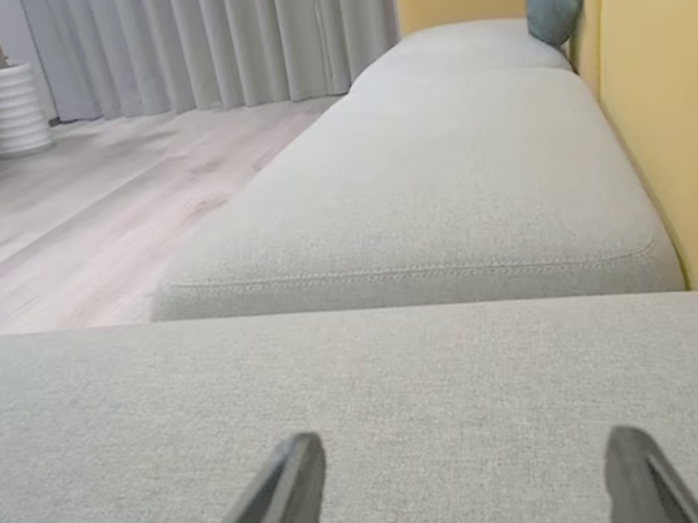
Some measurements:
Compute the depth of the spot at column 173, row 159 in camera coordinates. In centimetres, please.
305.1 cm.
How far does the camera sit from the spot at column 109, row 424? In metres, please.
0.418 m.
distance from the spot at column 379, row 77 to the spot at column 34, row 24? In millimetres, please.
3053 mm.
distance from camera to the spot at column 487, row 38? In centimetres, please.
222.1 cm.
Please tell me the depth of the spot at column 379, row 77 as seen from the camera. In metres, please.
1.828 m.
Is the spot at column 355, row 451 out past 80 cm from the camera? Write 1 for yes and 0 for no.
0
